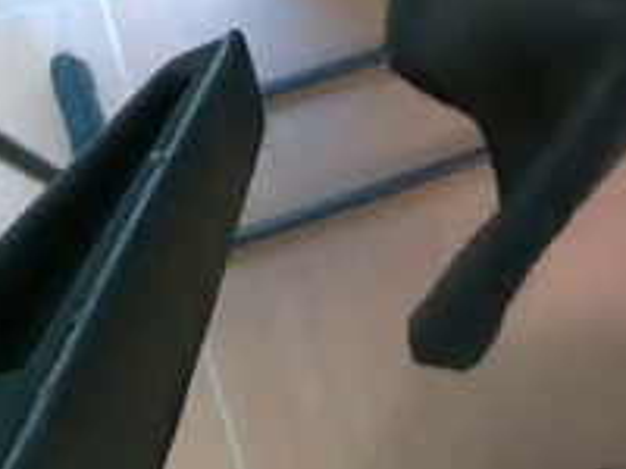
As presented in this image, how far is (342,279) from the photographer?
1317mm

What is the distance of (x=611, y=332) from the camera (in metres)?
1.261

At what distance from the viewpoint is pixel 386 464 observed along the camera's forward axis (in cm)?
126.8

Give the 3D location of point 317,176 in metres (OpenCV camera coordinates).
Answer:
(0.012, -0.076, 1.343)

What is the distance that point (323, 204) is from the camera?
4.336 ft

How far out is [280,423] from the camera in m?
1.294

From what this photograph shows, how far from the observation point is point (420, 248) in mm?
1311

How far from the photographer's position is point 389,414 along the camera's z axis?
127.9cm

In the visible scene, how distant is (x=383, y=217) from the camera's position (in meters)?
1.324

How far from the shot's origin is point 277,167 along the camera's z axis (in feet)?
4.414
